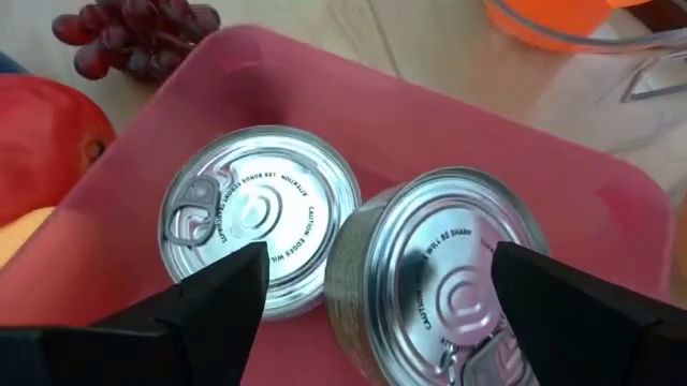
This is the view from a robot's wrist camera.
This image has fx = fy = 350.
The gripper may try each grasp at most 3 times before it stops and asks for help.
[request] how far are the fingertips from the pink tray located at column 322, row 97? Measure in cm. Roughly is fine. Return JSON.
[reply] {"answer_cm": 8}
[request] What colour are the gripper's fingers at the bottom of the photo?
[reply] The gripper's fingers are black.
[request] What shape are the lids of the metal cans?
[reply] Round, like a circle
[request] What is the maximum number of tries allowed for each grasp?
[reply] Each grasp may be tried at most 3 times.
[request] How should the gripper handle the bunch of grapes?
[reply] Hold it gently so that none of the grapes get squashed or knocked off.
